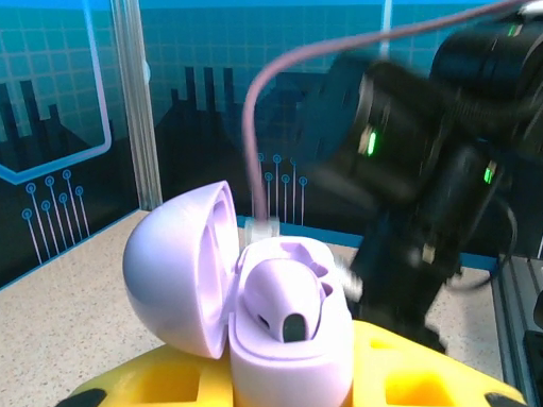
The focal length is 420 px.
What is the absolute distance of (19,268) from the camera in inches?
27.78

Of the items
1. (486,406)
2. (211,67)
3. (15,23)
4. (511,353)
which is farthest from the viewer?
(211,67)

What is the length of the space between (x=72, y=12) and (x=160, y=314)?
0.809m

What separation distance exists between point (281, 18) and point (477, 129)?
0.579m

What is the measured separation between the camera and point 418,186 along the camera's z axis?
209 millimetres

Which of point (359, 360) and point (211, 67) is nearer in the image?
point (359, 360)

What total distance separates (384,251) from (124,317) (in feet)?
1.486

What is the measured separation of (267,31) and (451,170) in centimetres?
59.1

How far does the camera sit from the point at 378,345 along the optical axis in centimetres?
8.0

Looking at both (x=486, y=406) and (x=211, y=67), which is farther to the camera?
(x=211, y=67)

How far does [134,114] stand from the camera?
0.874 metres

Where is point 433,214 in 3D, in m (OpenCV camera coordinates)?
(0.089, 0.006, 0.225)

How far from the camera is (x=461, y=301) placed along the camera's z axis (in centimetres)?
58.8

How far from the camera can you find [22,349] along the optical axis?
1.732 feet

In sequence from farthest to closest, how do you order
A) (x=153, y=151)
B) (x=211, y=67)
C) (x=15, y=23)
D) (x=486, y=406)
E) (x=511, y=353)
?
(x=153, y=151) > (x=211, y=67) > (x=15, y=23) > (x=511, y=353) > (x=486, y=406)

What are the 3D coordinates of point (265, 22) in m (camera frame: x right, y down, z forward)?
(-0.011, -0.319, 0.723)

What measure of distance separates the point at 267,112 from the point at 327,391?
74.8 cm

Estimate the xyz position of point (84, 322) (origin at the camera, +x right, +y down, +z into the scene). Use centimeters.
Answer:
(-25.4, 16.2, 57.4)

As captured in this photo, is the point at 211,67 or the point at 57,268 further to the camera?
the point at 211,67

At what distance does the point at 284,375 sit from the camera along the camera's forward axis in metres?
0.064

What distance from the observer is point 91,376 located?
0.484 m

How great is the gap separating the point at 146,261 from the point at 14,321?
24.54 inches

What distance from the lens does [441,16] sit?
0.612 m
